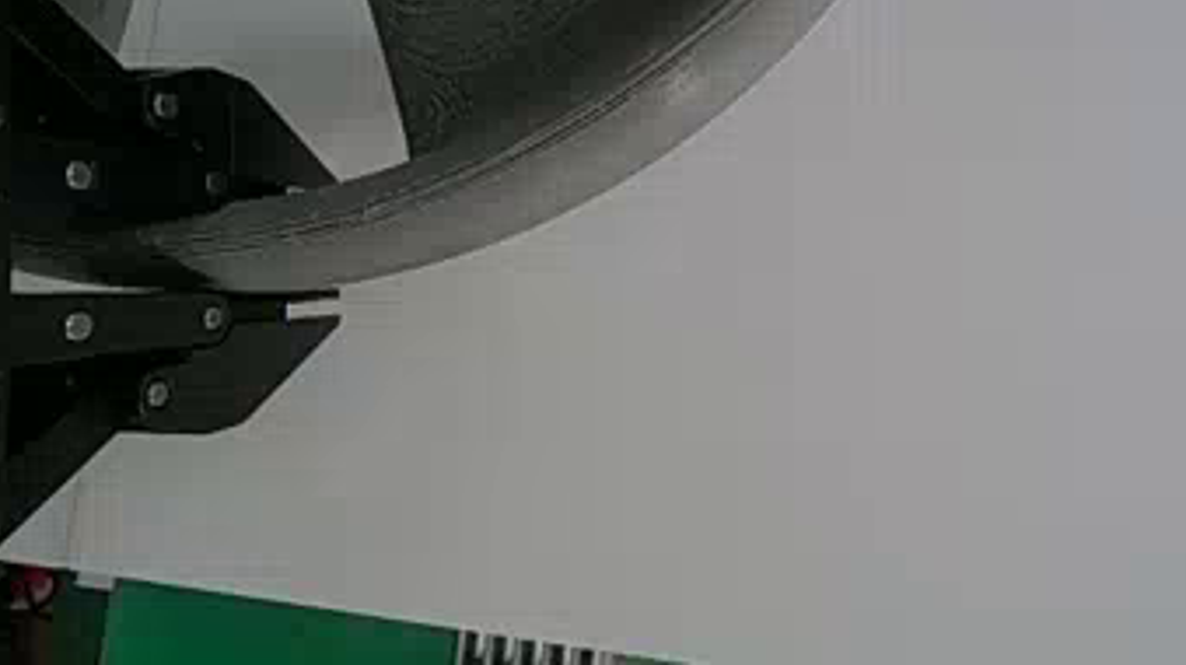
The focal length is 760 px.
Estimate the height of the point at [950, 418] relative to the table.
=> about 0.000 meters
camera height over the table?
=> about 0.386 meters
